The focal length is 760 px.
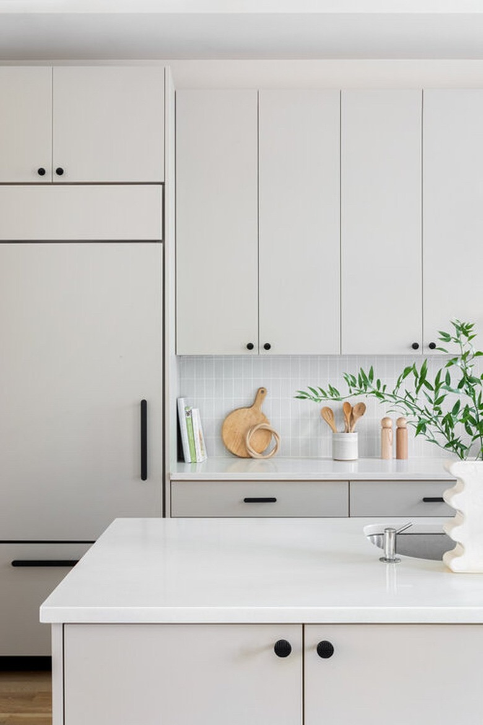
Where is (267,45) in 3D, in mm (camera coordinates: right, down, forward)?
(120, -1482, 3561)

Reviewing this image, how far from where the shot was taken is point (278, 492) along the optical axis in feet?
10.8

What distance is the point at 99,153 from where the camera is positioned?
3.24m

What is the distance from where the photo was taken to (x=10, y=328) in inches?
127

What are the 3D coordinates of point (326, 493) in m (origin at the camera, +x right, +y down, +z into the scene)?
(0.37, 0.56, 3.27)

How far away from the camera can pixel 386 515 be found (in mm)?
3270

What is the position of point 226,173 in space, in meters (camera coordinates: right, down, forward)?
(-0.07, -0.89, 3.60)

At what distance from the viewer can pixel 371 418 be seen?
390 cm

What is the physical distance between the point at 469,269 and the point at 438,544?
1835mm

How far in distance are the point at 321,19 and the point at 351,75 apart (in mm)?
543

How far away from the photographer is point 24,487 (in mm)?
3232

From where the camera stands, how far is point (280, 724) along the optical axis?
144 centimetres

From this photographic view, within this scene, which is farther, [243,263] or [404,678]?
[243,263]

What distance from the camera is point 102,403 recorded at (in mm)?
3232

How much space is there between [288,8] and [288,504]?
2097 millimetres

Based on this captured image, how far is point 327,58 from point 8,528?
2.66m

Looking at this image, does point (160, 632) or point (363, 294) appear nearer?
point (160, 632)

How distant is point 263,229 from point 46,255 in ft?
3.33

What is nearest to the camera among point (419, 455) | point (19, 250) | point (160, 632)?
point (160, 632)

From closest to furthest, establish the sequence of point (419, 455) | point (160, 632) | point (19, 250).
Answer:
point (160, 632)
point (19, 250)
point (419, 455)

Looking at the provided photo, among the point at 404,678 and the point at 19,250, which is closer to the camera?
the point at 404,678

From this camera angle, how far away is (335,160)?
141 inches

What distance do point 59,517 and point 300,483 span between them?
104 cm
